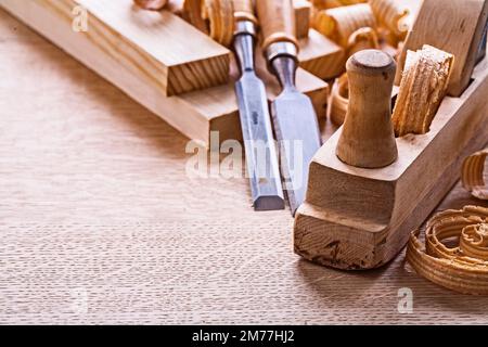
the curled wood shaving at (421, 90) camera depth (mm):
1047
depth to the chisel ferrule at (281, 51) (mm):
1184
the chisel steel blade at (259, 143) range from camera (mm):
1132
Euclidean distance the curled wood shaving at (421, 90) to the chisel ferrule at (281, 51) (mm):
171
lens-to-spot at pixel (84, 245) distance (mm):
1056
